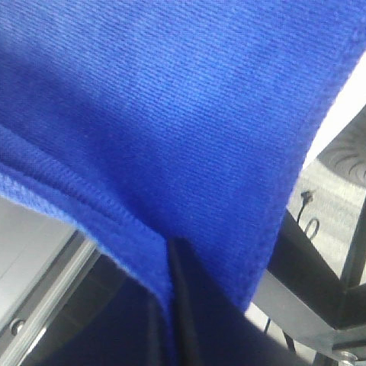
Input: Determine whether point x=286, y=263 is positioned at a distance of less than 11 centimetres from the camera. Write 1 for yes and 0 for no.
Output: 0
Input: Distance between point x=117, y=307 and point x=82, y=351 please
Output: 1.7 centimetres.
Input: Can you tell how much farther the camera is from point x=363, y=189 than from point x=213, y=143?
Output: 120.6 centimetres.
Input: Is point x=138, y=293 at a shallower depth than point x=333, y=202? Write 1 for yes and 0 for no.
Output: 1
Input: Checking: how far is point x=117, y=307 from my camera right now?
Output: 8.0 centimetres.
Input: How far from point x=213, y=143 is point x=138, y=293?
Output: 5.3 centimetres.
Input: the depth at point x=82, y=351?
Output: 6.4 centimetres.
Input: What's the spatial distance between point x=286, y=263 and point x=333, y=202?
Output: 126.6 centimetres.
